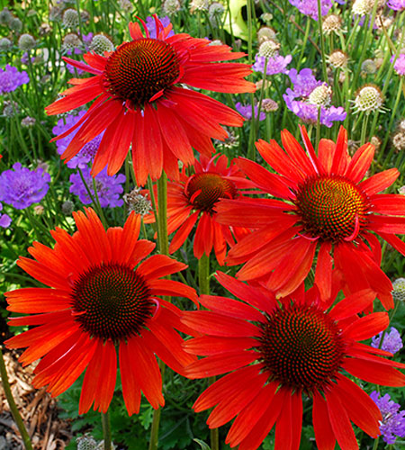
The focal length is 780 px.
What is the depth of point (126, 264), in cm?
35.3
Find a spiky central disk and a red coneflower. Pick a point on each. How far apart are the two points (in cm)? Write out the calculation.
Spiky central disk: pixel (301, 347), depth ≈ 32.4 cm
Red coneflower: pixel (154, 101), depth ≈ 35.6 cm
Offset in the image plane ≈ 12.4 cm
Depth offset = 35.6 − 32.4 = 3.2 cm
Straight-line distance = √(offset in the image plane² + depth offset²) = √(12.4² + 3.2²) = 12.8 cm
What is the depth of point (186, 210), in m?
0.423
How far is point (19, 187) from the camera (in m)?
0.520
